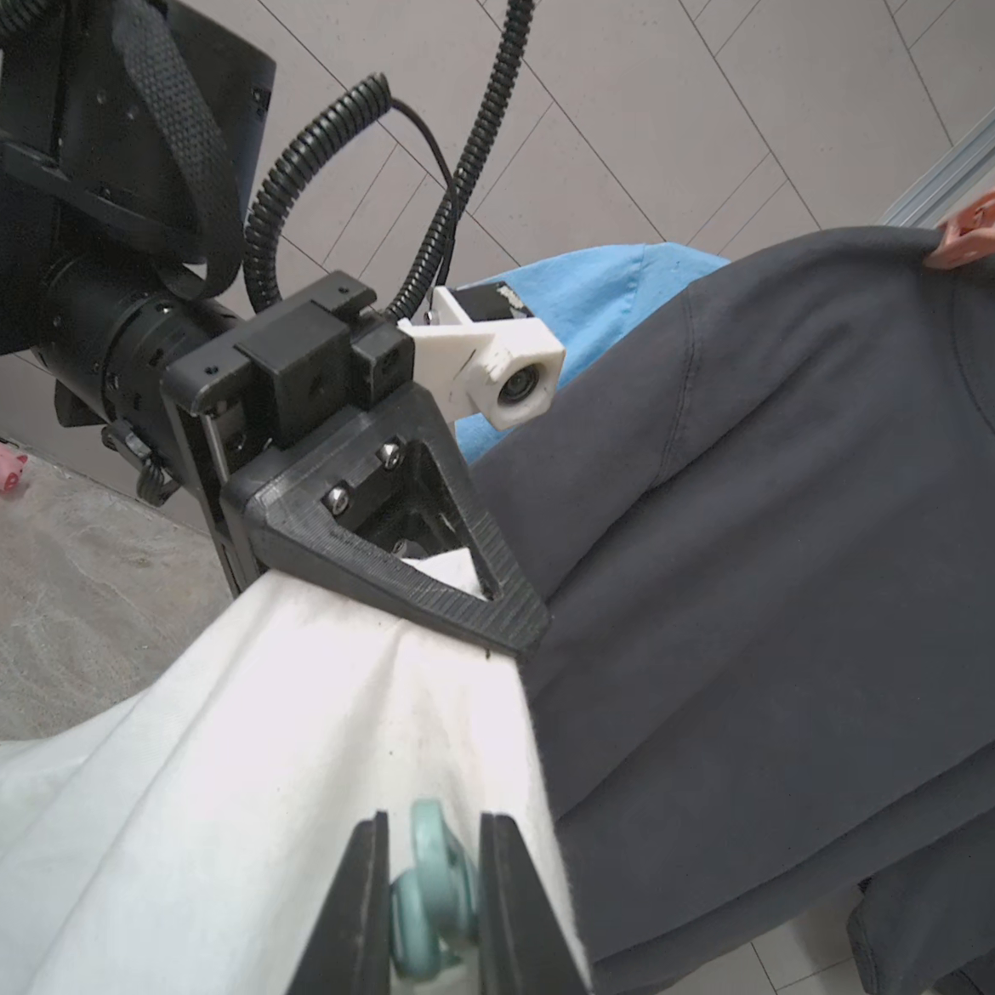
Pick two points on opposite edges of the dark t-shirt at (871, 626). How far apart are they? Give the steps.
Real size ≈ 30.6 cm
Edge pixels: (684, 290), (976, 815)
Apparent size = √((976 - 684)² + (815 - 290)²) = 601 px
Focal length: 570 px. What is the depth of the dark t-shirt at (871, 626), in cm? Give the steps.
Depth = focal length · real size / apparent size = 570 · 30.6 / 601 = 29.0 cm
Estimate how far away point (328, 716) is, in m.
0.13
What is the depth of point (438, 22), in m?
0.49
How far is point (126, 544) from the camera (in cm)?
59.5
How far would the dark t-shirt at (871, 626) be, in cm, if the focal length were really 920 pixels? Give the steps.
Depth = focal length · real size / apparent size = 920 · 30.6 / 601 = 46.8 cm
